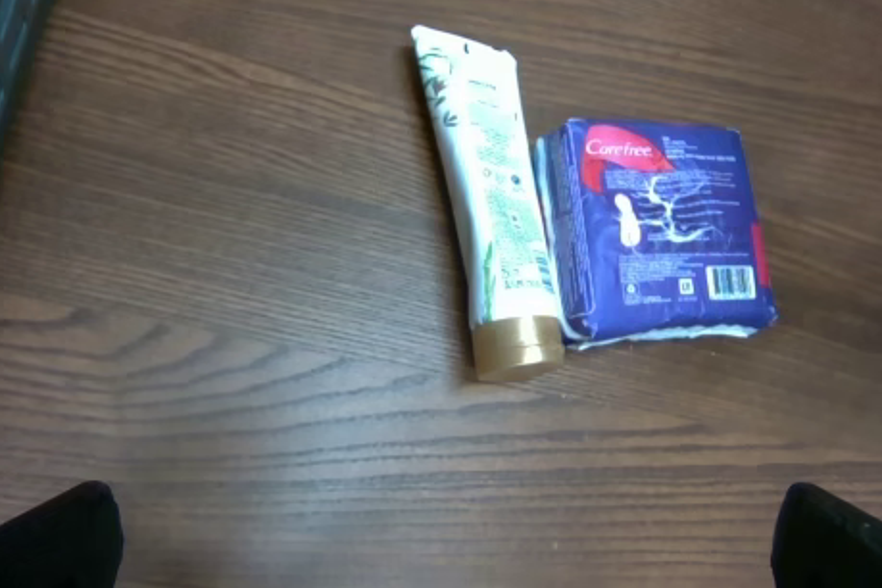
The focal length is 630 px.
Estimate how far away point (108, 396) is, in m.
0.303
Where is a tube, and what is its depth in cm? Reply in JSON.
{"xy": [469, 83], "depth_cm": 36.4}
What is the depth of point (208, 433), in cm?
31.1
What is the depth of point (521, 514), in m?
0.342
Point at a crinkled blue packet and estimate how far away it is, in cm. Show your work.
Position in the image: (654, 235)
Edges: (634, 122), (673, 337)
Apparent size = √((673 − 634)² + (337 − 122)²) = 219 px
True size ≈ 12.4 cm
Depth = focal length × true size / apparent size = 630 × 12.4 / 219 = 35.7 cm
